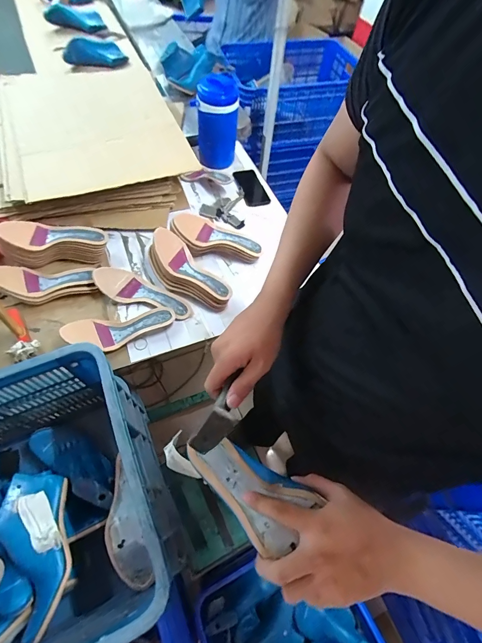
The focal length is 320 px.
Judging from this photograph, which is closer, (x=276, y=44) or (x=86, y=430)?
(x=86, y=430)

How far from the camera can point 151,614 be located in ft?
1.321

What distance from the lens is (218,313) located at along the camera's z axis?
0.814 m

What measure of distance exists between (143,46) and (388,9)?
1.767 metres

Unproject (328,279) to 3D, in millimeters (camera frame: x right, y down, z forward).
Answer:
(111, -53, 407)

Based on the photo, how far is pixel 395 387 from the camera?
312mm

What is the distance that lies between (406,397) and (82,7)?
244.8 cm

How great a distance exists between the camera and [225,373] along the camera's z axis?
39.3 centimetres

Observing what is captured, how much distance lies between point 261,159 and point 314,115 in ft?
1.062

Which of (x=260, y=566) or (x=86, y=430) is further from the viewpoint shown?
(x=86, y=430)

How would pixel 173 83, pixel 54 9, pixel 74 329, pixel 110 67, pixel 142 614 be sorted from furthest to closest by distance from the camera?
pixel 54 9, pixel 110 67, pixel 173 83, pixel 74 329, pixel 142 614

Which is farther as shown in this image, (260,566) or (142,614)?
(142,614)

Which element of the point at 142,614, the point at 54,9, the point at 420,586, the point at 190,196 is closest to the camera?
the point at 420,586

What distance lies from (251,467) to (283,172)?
1508 mm

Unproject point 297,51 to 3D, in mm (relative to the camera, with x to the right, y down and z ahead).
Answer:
(287, -1364, 1628)

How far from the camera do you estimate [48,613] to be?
52.2cm

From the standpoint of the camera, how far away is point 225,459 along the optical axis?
1.427 feet

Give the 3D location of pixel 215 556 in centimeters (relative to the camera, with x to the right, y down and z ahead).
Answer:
(-9.4, 85.7, 117.2)

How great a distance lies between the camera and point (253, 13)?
60.64 inches

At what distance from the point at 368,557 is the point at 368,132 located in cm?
40.8

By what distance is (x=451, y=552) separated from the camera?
12.67 inches

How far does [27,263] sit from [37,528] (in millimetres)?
622

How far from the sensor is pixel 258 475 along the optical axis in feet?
1.354
